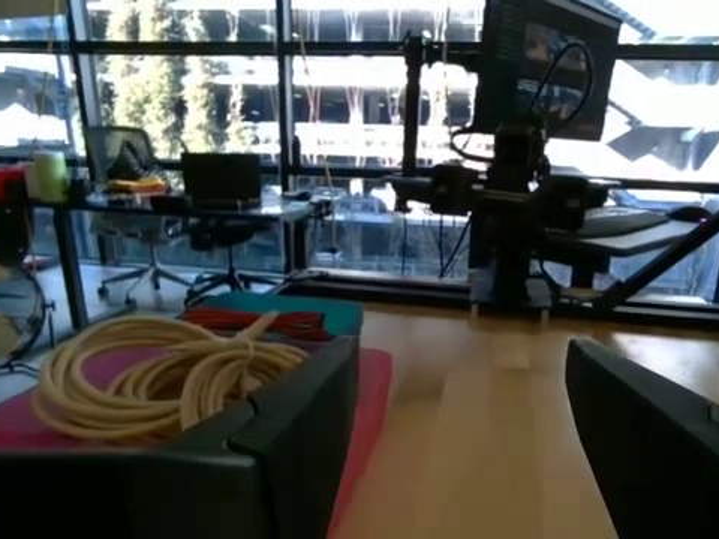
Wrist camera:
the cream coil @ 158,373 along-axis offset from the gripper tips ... 0.254 m.
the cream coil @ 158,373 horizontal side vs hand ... Left.
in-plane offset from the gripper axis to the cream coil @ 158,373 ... Left by 0.228 m, down by 0.160 m.
